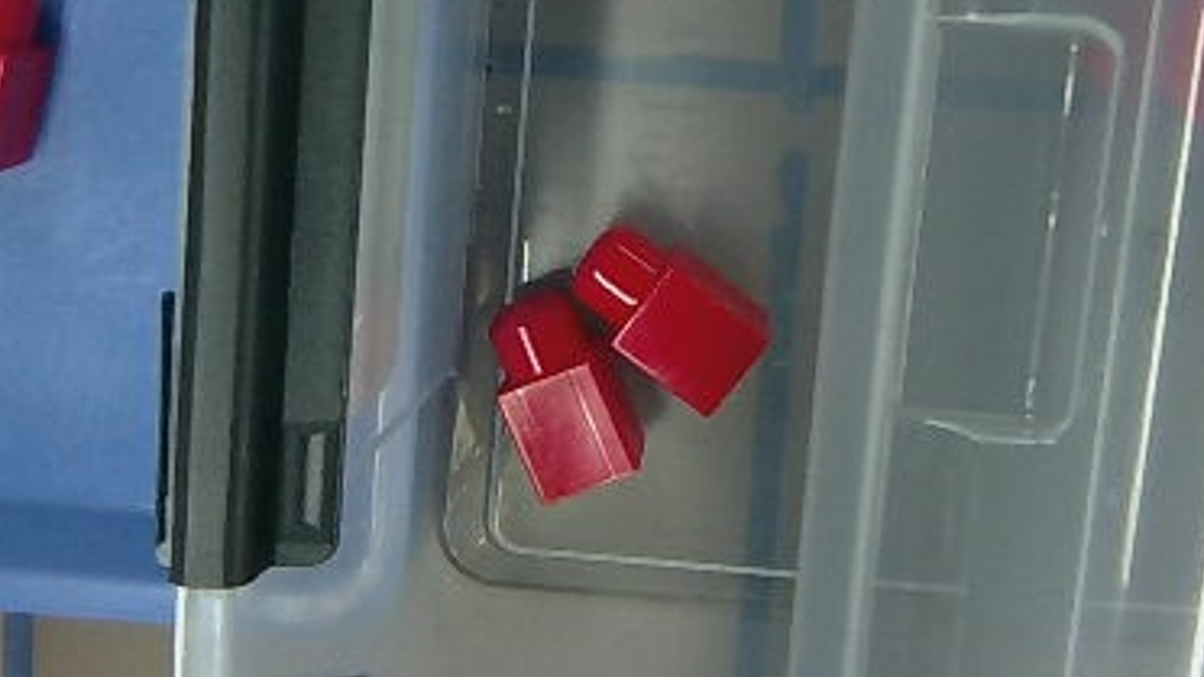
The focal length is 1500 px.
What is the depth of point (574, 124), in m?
0.460
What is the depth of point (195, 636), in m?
0.307
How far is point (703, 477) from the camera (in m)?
0.478
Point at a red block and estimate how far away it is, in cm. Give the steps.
Location: (687, 328)
Edge pixels: (587, 250), (746, 372)
Size in the image = √((746 - 587)² + (372 - 250)²) = 200 px
Real size ≈ 5.8 cm
Distance = focal length × real size / size in the image = 1500 × 5.8 / 200 = 43.5 cm
